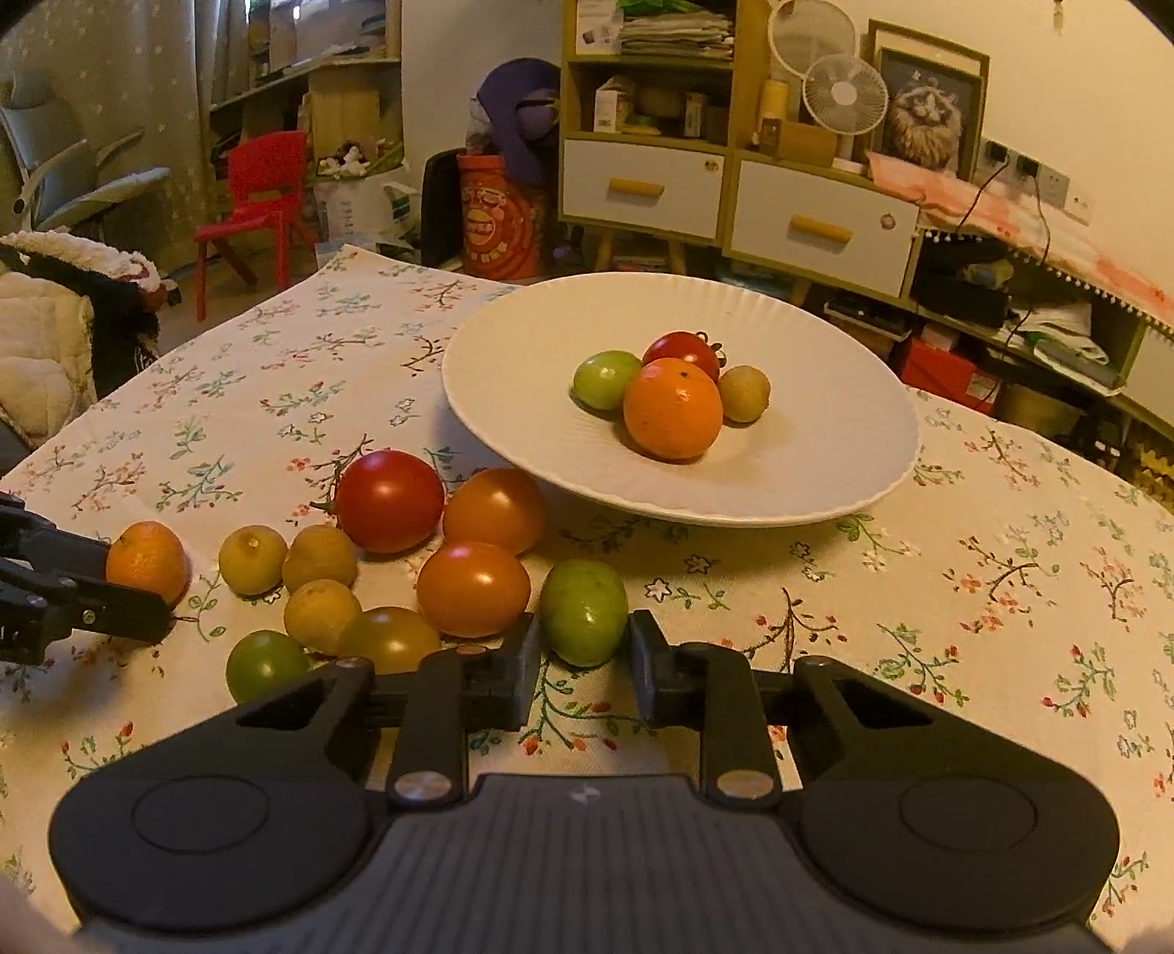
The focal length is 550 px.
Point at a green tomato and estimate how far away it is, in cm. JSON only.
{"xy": [585, 610], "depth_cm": 14.0}
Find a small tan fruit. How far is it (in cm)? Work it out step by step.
Location: (745, 393)
Edge pixels: (740, 365), (752, 423)
Apparent size = sqrt((752 - 740)**2 + (423 - 365)**2) = 59 px
Physical size ~ 2.7 cm
Depth = focal length * physical size / apparent size = 550 * 2.7 / 59 = 25.2 cm
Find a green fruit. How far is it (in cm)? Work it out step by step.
Location: (604, 377)
Edge pixels: (588, 410), (617, 350)
Apparent size = sqrt((617 - 588)**2 + (410 - 350)**2) = 67 px
Physical size ~ 3.0 cm
Depth = focal length * physical size / apparent size = 550 * 3.0 / 67 = 24.6 cm
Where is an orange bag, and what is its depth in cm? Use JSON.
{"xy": [500, 220], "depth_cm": 122.8}
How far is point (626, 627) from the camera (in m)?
0.15
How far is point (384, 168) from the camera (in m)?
1.31
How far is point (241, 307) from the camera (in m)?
1.28
